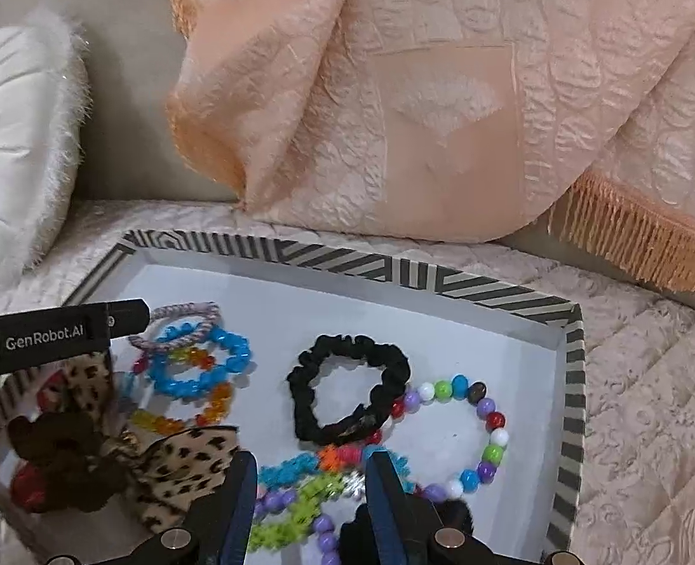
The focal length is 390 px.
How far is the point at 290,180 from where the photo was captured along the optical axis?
1.038 ft

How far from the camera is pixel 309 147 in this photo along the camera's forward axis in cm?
29.9

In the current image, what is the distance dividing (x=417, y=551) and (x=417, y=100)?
0.805 feet

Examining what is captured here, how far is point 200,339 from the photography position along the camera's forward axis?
224mm

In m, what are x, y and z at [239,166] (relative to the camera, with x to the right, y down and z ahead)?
(-0.095, -0.109, 0.341)

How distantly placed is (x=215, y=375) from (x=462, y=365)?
134 mm

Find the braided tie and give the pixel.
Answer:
[190, 314]

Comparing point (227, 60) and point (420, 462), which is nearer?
point (420, 462)

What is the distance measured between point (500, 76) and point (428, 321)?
0.509ft

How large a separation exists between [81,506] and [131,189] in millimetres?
445

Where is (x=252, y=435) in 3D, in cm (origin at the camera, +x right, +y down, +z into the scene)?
(-4.8, 7.7, 18.4)

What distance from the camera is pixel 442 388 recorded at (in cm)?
18.7

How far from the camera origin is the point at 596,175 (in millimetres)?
198

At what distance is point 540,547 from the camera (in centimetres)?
11.6

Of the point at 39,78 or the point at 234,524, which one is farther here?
the point at 39,78

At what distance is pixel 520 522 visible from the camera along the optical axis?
13.9 centimetres

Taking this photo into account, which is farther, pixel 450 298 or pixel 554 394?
pixel 450 298

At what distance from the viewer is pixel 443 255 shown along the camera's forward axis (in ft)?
0.908
